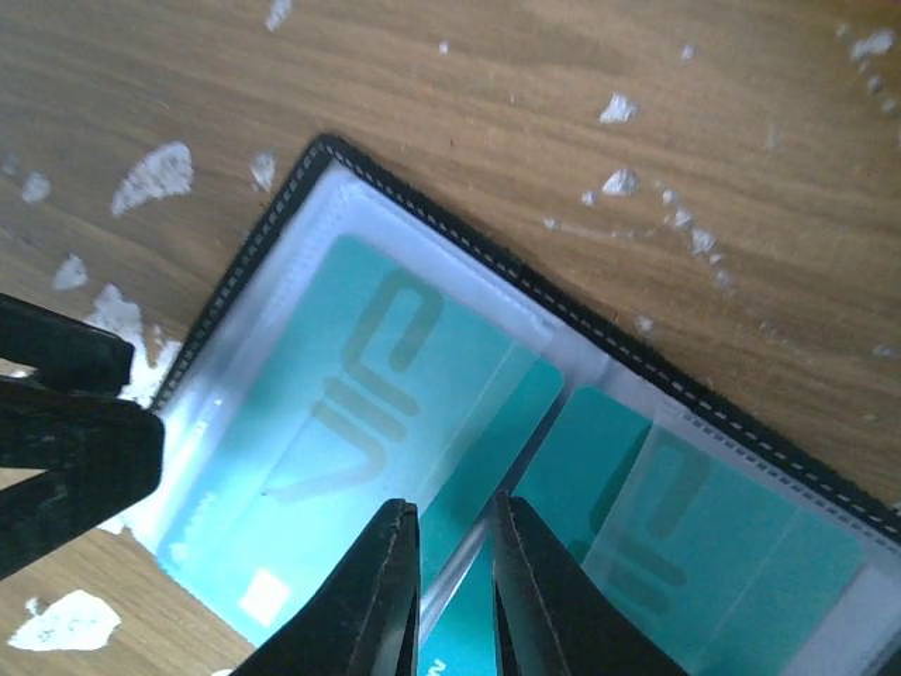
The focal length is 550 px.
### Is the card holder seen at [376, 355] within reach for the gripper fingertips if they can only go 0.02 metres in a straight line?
No.

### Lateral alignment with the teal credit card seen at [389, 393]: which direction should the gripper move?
left

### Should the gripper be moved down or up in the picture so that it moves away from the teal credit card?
down

